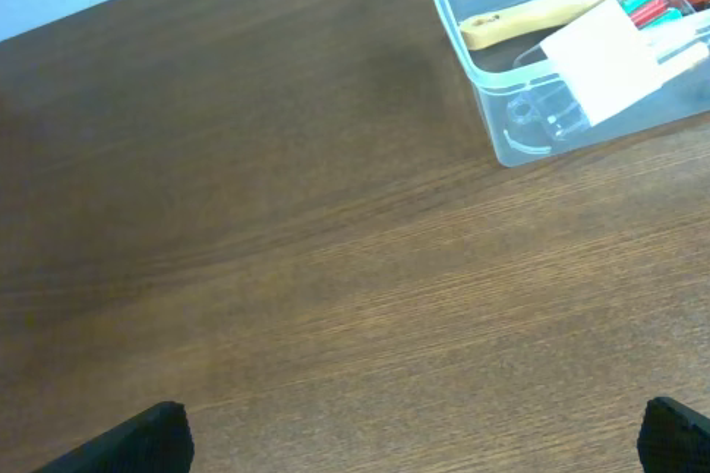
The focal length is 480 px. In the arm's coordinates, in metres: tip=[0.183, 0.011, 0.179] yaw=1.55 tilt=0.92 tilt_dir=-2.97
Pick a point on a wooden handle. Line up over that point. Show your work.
Wooden handle: pixel (494, 27)
Spot straight below the gripper: (499, 463)
Error right in the image ~ 0.018 m
Error up in the image ~ 0.305 m
Image right, in the arm's axes = (cos(yaw), sin(yaw)) = (cos(1.55), sin(1.55)) = (0.021, 1.000)
Image up, in the arm's axes = (-sin(yaw), cos(yaw)) = (-1.000, 0.021)
Move = error right * image right + error up * image up = 0.018 * (0.021, 1.000) + 0.305 * (-1.000, 0.021) = (-0.305, 0.024) m
New position = tip + move = (0.183, 0.011) + (-0.305, 0.024) = (-0.122, 0.035) m
Distance to move = sqrt((-0.305)**2 + 0.024**2) = 0.306 m
Lined up before the move (within 0.02 m)? 0.306 >= 0.02, so no
